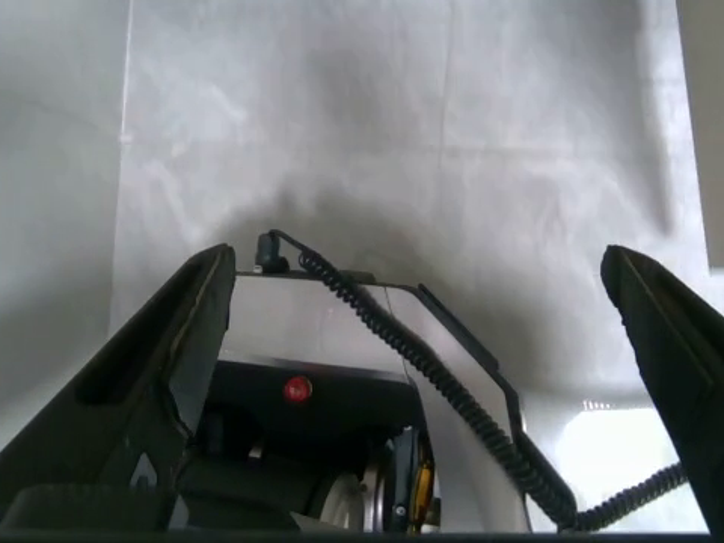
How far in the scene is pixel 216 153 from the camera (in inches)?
32.94

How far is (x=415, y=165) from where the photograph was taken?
740mm

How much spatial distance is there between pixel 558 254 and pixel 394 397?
13.38 inches

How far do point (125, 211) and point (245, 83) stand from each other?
0.31 m

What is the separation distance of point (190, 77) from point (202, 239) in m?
0.27

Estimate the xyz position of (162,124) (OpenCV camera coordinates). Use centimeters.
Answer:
(-34.0, -25.1, 86.6)

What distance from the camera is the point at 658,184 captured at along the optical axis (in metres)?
0.64

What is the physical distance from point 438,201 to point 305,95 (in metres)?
0.27

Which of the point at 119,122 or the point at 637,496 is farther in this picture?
the point at 119,122

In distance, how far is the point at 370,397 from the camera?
0.50m

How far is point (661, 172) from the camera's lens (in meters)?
0.64

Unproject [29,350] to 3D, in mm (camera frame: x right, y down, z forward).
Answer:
(-496, 119, 766)

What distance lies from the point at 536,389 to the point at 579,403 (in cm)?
6.0

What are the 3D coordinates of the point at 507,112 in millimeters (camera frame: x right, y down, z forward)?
(209, -227, 702)

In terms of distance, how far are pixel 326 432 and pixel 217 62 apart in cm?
63.2

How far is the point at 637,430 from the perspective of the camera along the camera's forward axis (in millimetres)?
651

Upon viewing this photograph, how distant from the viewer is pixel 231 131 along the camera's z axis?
82.9cm

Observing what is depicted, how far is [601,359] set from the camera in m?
0.66

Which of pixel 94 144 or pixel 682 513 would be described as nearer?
pixel 682 513

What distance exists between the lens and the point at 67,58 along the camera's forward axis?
76.8cm

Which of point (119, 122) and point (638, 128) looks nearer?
point (638, 128)
